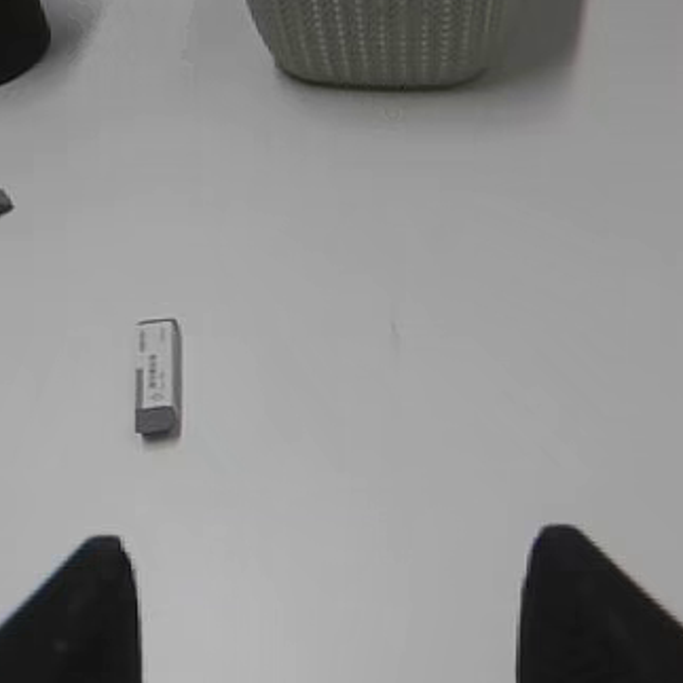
sideways move to the basket @ (394, 15) (centimeters; use signs: + is right)	+4
the basket @ (394, 15) ahead of fingertips along the tool axis (centimeters)	41
